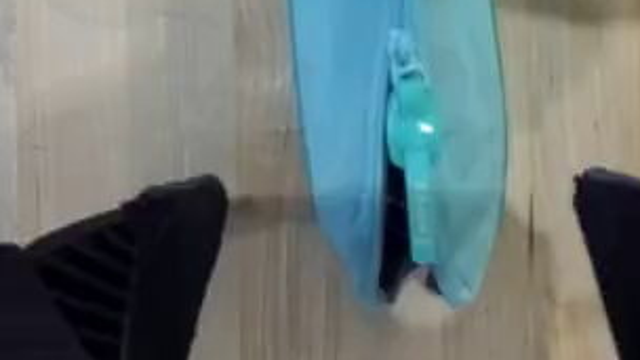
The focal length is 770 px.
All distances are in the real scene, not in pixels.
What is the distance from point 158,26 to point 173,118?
1.62 inches

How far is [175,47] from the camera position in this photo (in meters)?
0.344

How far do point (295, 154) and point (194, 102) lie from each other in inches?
1.97

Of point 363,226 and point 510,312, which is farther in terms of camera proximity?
point 510,312

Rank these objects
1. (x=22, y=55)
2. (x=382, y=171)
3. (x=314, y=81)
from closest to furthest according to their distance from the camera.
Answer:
1. (x=382, y=171)
2. (x=314, y=81)
3. (x=22, y=55)

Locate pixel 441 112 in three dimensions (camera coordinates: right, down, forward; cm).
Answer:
(4.2, -2.3, 26.4)

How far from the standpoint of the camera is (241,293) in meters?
0.349

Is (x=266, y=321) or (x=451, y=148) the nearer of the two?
(x=451, y=148)

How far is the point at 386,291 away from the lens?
0.933ft

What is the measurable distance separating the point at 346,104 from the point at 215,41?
0.292 feet

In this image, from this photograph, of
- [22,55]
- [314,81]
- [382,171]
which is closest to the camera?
[382,171]

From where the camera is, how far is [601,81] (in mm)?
357

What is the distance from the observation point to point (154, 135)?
13.57 inches

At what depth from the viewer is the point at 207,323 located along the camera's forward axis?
1.144 feet

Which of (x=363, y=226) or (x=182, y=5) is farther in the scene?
(x=182, y=5)

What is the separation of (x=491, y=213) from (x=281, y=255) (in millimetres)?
104

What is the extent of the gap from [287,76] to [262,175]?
0.046m

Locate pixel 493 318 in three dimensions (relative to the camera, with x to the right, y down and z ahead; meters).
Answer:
(0.081, 0.065, 0.357)

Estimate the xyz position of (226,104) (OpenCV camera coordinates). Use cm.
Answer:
(-4.1, -3.4, 34.6)

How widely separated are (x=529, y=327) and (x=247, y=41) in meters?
0.186

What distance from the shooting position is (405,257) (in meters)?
0.276

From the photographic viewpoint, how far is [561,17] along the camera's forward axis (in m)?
0.355

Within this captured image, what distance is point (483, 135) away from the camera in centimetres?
28.7
